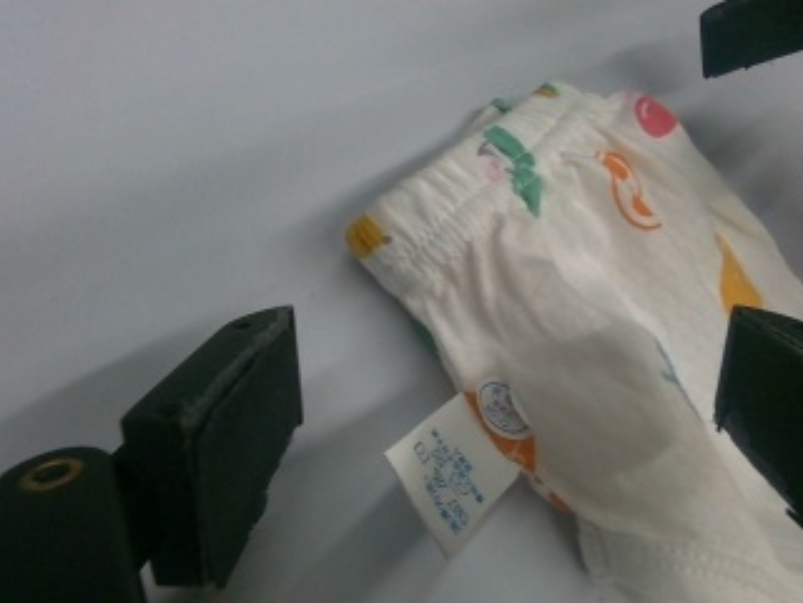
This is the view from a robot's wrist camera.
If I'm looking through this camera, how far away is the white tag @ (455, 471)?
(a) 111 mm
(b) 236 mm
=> a
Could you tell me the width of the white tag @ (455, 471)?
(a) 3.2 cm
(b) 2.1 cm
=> b
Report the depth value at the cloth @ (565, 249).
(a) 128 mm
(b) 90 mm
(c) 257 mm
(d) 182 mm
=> a
